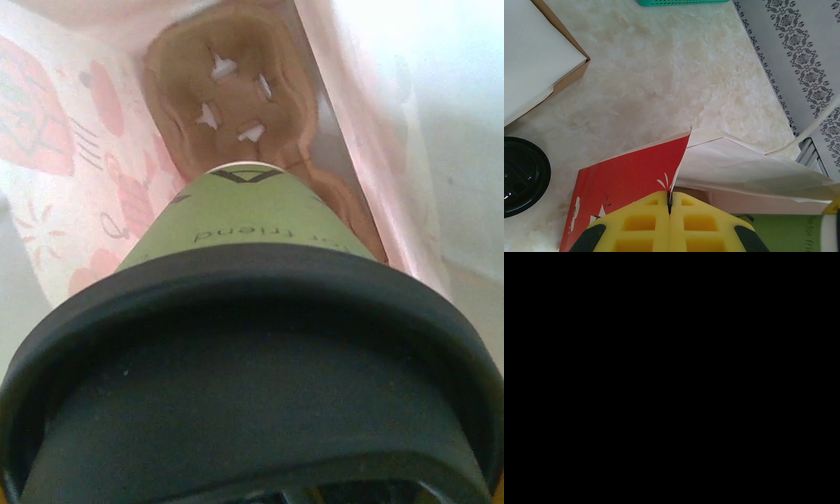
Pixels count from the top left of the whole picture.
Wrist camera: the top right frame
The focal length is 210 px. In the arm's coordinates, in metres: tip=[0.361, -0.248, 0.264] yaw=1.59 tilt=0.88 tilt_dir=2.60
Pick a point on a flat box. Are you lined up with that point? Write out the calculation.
Flat box: at (535, 58)
Spot straight below the gripper: (577, 187)
Gap right in the image ≈ -0.074 m
Gap up in the image ≈ 0.157 m
Image right, in the arm's axes = (cos(yaw), sin(yaw)) = (cos(1.59), sin(1.59)) = (-0.019, 1.000)
Image up, in the arm's axes = (-sin(yaw), cos(yaw)) = (-1.000, -0.019)
Move = gap right * image right + gap up * image up = -0.074 * (-0.019, 1.000) + 0.157 * (-1.000, -0.019) = (-0.156, -0.077) m
New position = tip + move = (0.361, -0.248) + (-0.156, -0.077) = (0.205, -0.325) m
Distance to move = sqrt((-0.156)^2 + (-0.077)^2) = 0.174 m
Lined up (within 0.02 m)? 0.174 >= 0.02, so no
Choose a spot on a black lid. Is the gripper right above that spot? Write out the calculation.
Black lid: at (522, 176)
Spot straight below the gripper: (577, 187)
Gap right in the image ≈ -0.067 m
Gap up in the image ≈ 0.013 m
Image right, in the arm's axes = (cos(yaw), sin(yaw)) = (cos(1.59), sin(1.59)) = (-0.019, 1.000)
Image up, in the arm's axes = (-sin(yaw), cos(yaw)) = (-1.000, -0.019)
Move = gap right * image right + gap up * image up = -0.067 * (-0.019, 1.000) + 0.013 * (-1.000, -0.019) = (-0.012, -0.067) m
New position = tip + move = (0.361, -0.248) + (-0.012, -0.067) = (0.349, -0.315) m
Distance to move = sqrt((-0.012)^2 + (-0.067)^2) = 0.068 m
Lined up (within 0.02 m)? 0.068 >= 0.02, so no
